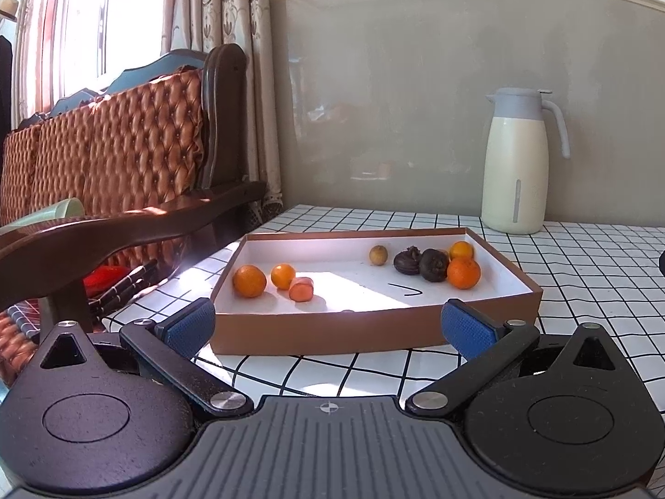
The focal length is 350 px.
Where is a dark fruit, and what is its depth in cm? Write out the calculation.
Pixel: (433, 262)
Endpoints: (430, 281), (436, 249)
Size in the image = sqrt((436 - 430)**2 + (281 - 249)**2) = 33 px
True size ~ 4.2 cm
Depth = focal length * true size / size in the image = 350 * 4.2 / 33 = 44.5 cm
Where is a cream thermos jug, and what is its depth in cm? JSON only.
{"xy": [517, 163], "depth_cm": 55.4}
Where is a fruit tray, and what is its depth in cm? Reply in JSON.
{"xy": [394, 319], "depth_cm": 29.3}
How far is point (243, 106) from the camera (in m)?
0.794
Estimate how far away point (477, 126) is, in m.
0.690
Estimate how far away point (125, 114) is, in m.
0.790
